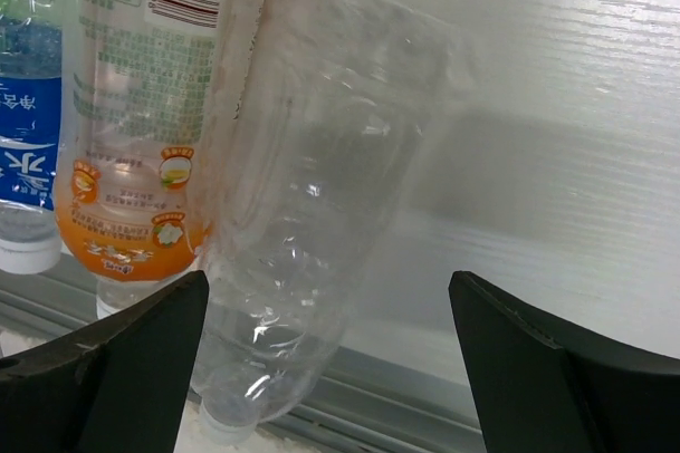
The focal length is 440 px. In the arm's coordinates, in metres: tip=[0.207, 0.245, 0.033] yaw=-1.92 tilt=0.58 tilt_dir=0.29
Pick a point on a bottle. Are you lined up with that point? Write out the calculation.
Bottle: at (17, 8)
Spot straight below the gripper: (368, 228)
Error right in the picture ≈ -0.120 m
Error up in the picture ≈ 0.088 m
Picture right, in the arm's axes = (cos(yaw), sin(yaw)) = (cos(-1.92), sin(-1.92)) = (-0.342, -0.940)
Picture up, in the arm's axes = (-sin(yaw), cos(yaw)) = (0.940, -0.342)
Move = error right × picture right + error up × picture up = -0.120 × (-0.342, -0.940) + 0.088 × (0.940, -0.342) = (0.124, 0.083) m
New position = tip + move = (0.207, 0.245) + (0.124, 0.083) = (0.331, 0.328) m
Length of the move = √(0.124² + 0.083²) = 0.149 m
Lined up (within 0.02 m)? 0.149 ≥ 0.02, so no
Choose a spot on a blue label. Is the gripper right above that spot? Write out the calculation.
Blue label: at (13, 112)
Spot straight below the gripper: (368, 228)
Error right in the picture ≈ -0.126 m
Error up in the picture ≈ 0.052 m
Picture right, in the arm's axes = (cos(yaw), sin(yaw)) = (cos(-1.92), sin(-1.92)) = (-0.342, -0.940)
Picture up, in the arm's axes = (-sin(yaw), cos(yaw)) = (0.940, -0.342)
Move = error right × picture right + error up × picture up = -0.126 × (-0.342, -0.940) + 0.052 × (0.940, -0.342) = (0.092, 0.101) m
New position = tip + move = (0.207, 0.245) + (0.092, 0.101) = (0.299, 0.346) m
Length of the move = √(0.092² + 0.101²) = 0.137 m
Lined up (within 0.02 m)? 0.137 ≥ 0.02, so no
